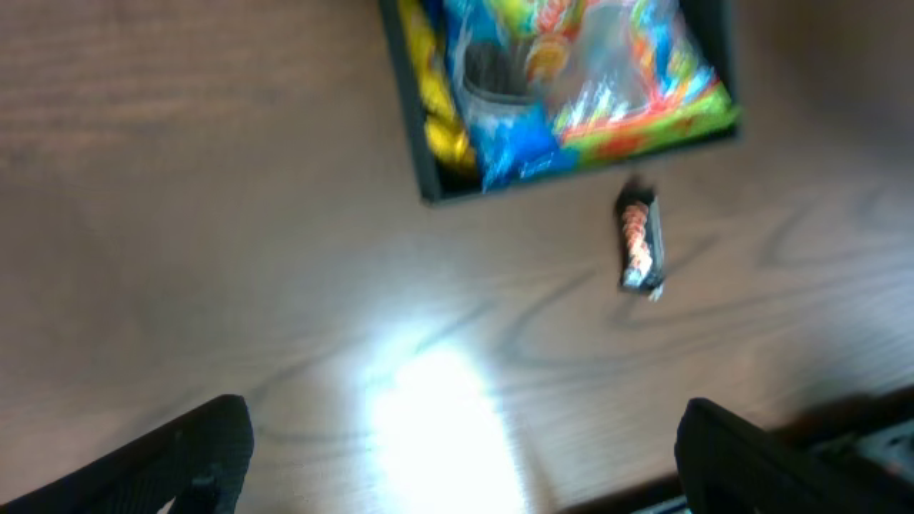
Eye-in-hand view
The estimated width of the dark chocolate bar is 3 cm.
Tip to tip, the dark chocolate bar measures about 9 cm.
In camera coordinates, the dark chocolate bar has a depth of 34 cm.
